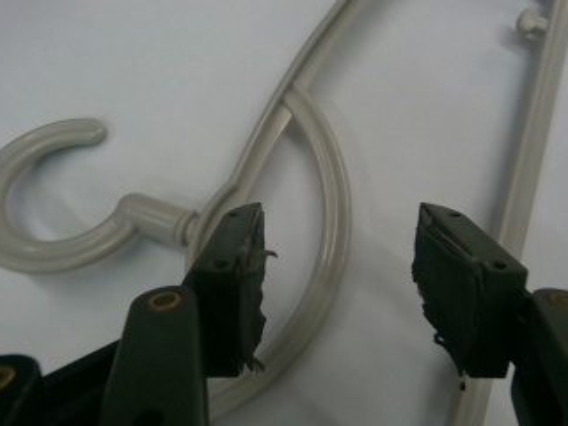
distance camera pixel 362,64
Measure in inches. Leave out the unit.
6.0
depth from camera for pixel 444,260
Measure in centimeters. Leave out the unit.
8.0
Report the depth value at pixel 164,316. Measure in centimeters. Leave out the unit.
6.5
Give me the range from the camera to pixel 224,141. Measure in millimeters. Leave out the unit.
152
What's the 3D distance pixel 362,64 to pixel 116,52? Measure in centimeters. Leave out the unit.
10.3
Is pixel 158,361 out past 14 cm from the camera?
Nope
